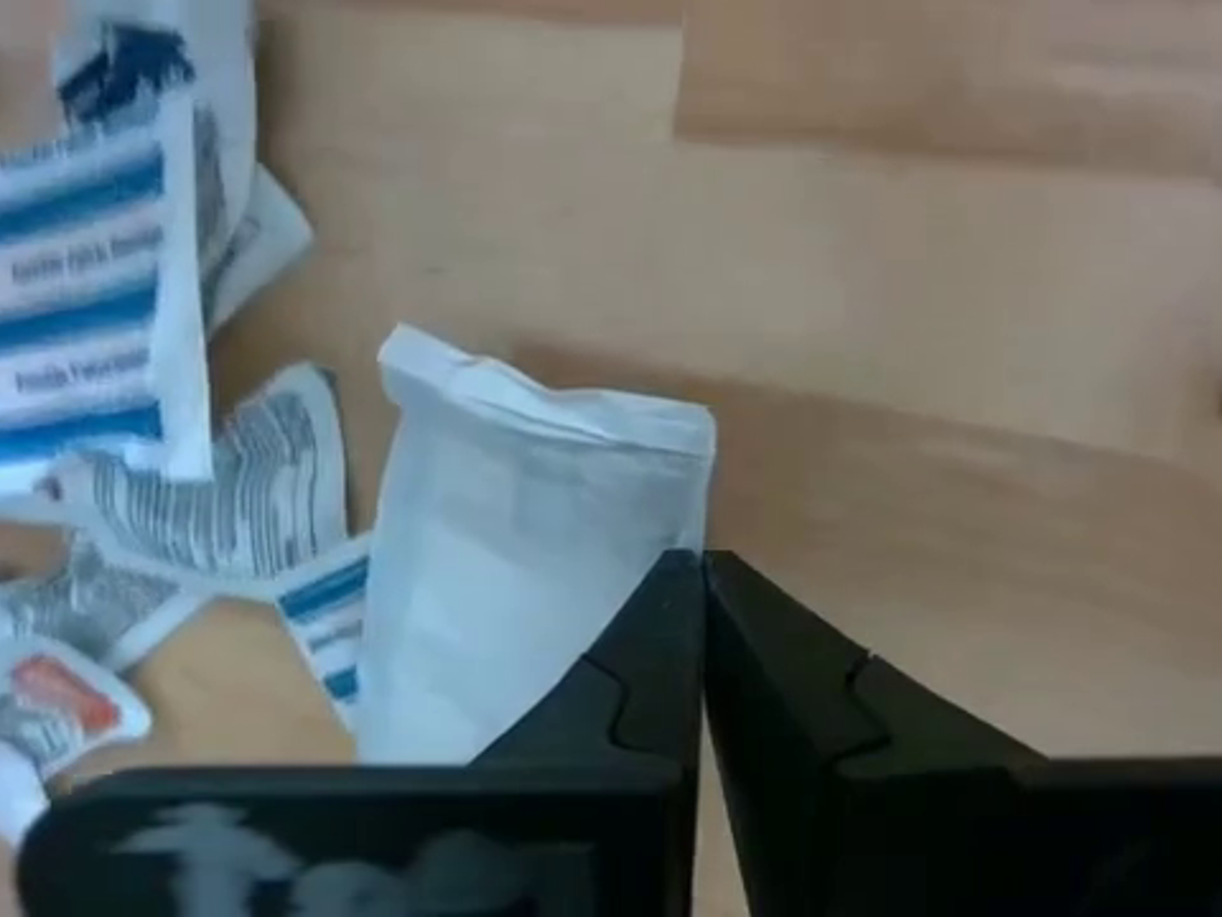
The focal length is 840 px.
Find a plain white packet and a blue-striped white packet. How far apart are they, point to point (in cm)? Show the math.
Plain white packet: pixel (543, 482), depth ~ 12.5 cm
Blue-striped white packet: pixel (16, 329), depth ~ 13.3 cm
Offset across the image ~ 9.0 cm
Depth offset = 13.3 - 12.5 = 0.8 cm
Straight-line distance = sqrt(offset across the image**2 + depth offset**2) = sqrt(9.0**2 + 0.8**2) = 9.0 cm
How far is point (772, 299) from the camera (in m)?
0.11
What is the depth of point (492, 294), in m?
0.12
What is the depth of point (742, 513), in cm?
11.8
